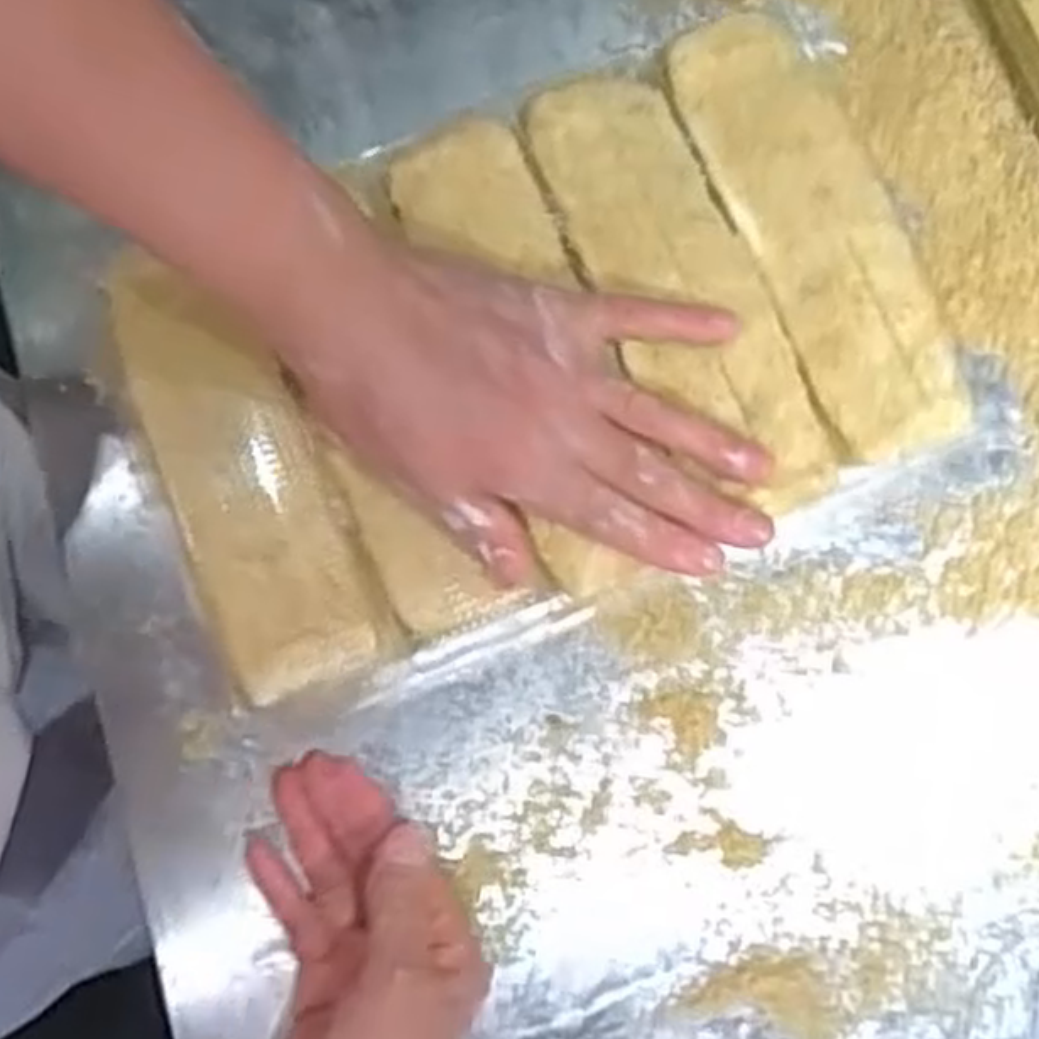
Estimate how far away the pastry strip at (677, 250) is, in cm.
50.6
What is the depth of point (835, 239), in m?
0.507
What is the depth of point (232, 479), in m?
0.493
